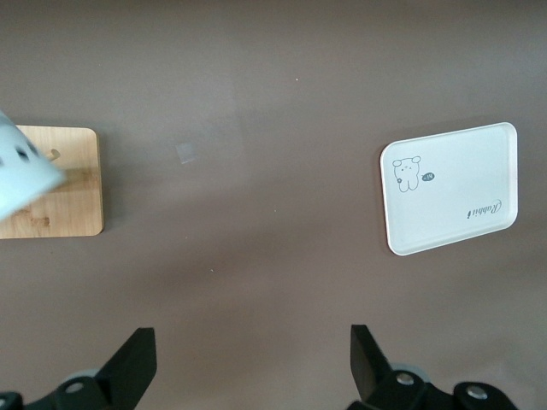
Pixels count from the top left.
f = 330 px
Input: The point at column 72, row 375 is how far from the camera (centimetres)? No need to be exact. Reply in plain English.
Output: Depth: 53 centimetres.
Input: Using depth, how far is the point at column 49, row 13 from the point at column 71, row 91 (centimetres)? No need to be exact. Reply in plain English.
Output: roughly 10 centimetres
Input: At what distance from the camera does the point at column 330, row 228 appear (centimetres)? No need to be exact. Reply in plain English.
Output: Maybe 60 centimetres.
